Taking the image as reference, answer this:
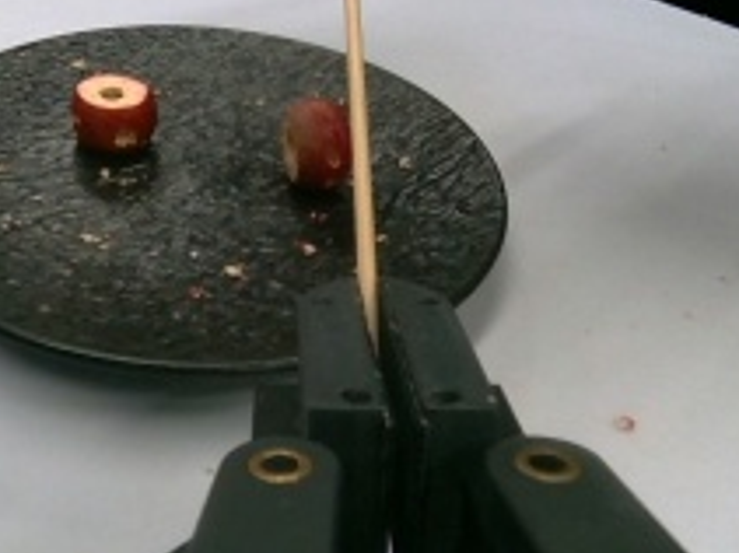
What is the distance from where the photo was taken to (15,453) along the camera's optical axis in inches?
7.04

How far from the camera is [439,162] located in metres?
0.29

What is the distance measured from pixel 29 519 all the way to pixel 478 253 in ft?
0.48

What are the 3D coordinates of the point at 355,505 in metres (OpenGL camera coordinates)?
(-0.002, -0.023, -0.077)

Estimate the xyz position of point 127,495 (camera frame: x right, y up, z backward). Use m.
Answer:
(-0.058, -0.053, -0.177)

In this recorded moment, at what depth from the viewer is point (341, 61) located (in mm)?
333

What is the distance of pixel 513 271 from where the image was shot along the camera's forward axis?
27.4cm

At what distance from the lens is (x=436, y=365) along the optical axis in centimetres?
8.4

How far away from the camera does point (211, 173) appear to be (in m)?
0.27

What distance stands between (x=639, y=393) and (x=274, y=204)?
13.1cm

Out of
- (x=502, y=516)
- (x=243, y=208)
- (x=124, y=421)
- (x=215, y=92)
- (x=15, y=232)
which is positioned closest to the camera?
(x=502, y=516)

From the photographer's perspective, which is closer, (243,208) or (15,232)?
(15,232)

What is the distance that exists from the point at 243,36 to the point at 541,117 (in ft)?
0.47

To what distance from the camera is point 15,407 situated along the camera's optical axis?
0.19 meters

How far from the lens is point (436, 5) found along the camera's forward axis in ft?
1.54

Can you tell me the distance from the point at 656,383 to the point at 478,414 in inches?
7.23

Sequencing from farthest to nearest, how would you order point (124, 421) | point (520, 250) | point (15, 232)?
point (520, 250)
point (15, 232)
point (124, 421)

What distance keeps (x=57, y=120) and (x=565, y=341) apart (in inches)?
7.84

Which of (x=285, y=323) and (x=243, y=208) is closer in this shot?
(x=285, y=323)

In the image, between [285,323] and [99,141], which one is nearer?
[285,323]

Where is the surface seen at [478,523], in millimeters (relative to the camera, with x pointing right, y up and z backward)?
(10, -23, -71)

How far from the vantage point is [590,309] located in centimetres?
26.4

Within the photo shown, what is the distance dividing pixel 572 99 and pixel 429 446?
0.35 m
